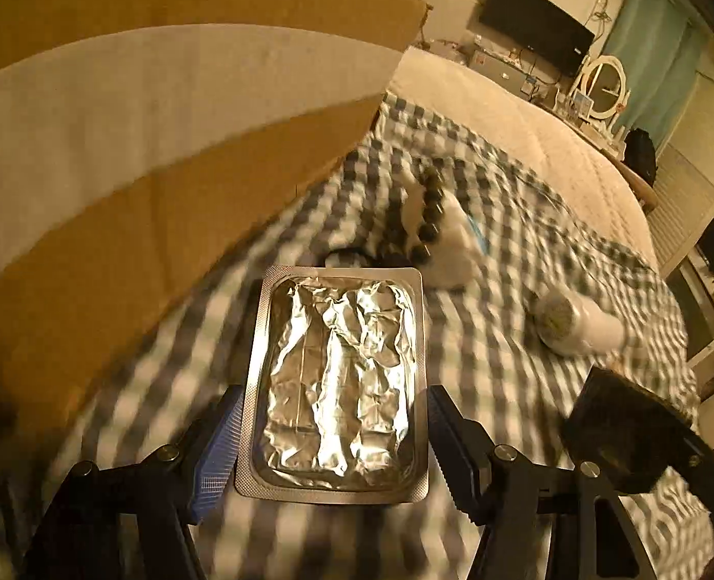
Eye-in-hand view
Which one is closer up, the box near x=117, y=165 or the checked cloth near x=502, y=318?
The box.

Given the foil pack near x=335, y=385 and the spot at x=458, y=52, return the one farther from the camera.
The spot at x=458, y=52.

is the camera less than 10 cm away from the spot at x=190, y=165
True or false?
True.

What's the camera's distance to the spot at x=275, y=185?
11.6 cm.

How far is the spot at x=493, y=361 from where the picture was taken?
15.5 cm.

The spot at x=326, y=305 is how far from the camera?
12.2 cm.

